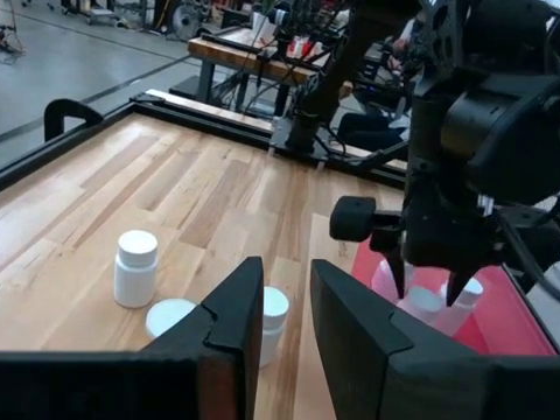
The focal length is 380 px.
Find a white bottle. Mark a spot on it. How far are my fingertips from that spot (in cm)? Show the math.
Where the fingertips would meet: pixel (292, 279), depth: about 11.0 cm
White bottle: pixel (135, 260), depth: about 34.6 cm
Ahead = object depth - fingertip depth = 34.6 - 11.0 = 23.6 cm
Right of the fingertips: about -12.1 cm
Down from the fingertips: about 2.5 cm
Distance = sqrt(ahead^2 + right^2 + down^2) = sqrt(23.6^2 + (-12.1)^2 + 2.5^2) = 26.6 cm
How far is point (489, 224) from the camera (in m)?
0.279
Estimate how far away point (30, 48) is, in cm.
369.7
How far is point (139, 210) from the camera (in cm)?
51.7
